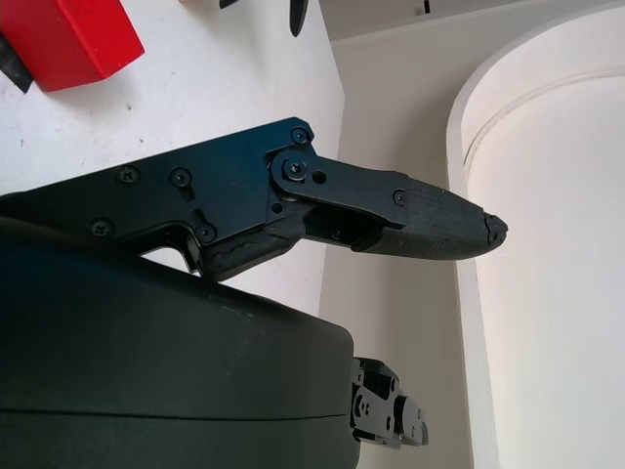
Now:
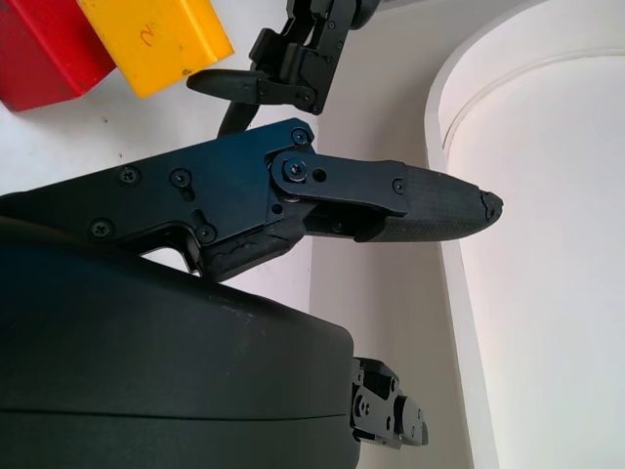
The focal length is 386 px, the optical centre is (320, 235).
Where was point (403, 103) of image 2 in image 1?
[427, 115]
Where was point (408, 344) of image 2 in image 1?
[415, 355]
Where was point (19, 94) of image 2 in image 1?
[50, 75]
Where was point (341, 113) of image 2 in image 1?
[364, 123]
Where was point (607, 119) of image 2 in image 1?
out of view
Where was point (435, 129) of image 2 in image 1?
[456, 144]
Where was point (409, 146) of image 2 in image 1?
[430, 158]
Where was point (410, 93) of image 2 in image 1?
[434, 106]
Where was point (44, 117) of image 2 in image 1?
[72, 97]
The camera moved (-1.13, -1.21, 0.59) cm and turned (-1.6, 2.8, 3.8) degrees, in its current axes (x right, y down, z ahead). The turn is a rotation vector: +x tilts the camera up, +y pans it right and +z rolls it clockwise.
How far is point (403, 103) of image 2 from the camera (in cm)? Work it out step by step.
In image 1: (427, 115)
Lens distortion: small
With the camera's turn undone = (427, 115) rotated by (1.6, -2.8, -3.8) degrees = (399, 98)
Shift in y = 98 − 103 = -5 px, too small to triangulate
Estimated depth ≈ 105.5 cm
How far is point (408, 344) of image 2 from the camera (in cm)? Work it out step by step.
In image 1: (415, 355)
Lens distortion: small
With the camera's turn undone = (415, 355) rotated by (1.6, -2.8, -3.8) degrees = (402, 336)
Shift in y = 336 − 344 = -8 px, too small to triangulate
Estimated depth ≈ 72.7 cm
